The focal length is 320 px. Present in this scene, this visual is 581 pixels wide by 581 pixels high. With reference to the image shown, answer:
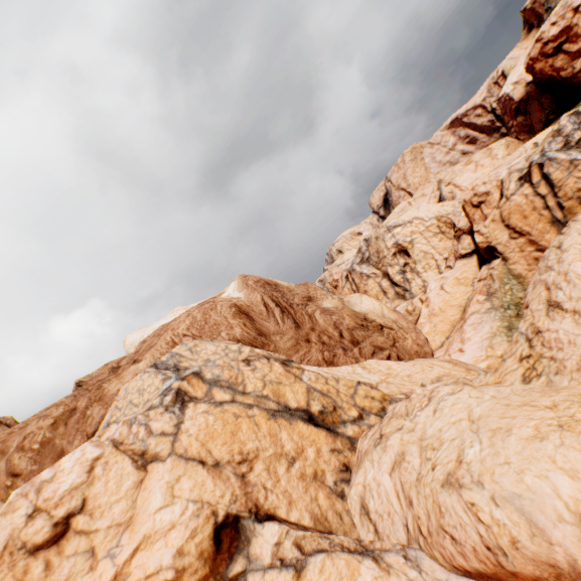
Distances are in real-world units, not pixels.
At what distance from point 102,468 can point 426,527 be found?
21.4 ft

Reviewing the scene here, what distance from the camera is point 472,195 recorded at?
25.2 m

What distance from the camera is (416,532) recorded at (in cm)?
560

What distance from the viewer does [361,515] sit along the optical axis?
6894 mm

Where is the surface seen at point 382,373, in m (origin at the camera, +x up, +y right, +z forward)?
(-4.07, 4.52, 15.69)

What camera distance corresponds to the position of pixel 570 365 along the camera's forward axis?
5.62m

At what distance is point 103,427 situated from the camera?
932cm

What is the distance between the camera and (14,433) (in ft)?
47.0

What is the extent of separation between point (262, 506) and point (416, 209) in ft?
138

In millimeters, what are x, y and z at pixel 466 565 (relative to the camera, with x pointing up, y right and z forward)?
(-3983, 2554, 4568)

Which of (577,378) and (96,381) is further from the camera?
(96,381)

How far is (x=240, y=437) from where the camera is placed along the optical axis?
25.6 feet

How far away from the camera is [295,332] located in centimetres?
1589

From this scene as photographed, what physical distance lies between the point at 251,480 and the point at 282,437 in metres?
1.47

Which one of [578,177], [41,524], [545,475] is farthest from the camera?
[578,177]

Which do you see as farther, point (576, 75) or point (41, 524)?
point (576, 75)

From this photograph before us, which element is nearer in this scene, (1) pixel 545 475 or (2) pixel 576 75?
(1) pixel 545 475

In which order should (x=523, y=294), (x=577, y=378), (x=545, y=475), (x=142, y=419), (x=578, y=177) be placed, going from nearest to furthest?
(x=545, y=475)
(x=577, y=378)
(x=142, y=419)
(x=578, y=177)
(x=523, y=294)

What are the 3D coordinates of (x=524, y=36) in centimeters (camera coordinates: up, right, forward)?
(5152, 4754, 6481)

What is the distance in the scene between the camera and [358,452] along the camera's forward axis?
840 centimetres

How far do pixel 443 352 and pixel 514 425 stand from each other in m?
19.6

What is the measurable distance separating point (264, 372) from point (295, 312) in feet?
23.1

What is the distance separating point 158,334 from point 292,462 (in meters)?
10.9
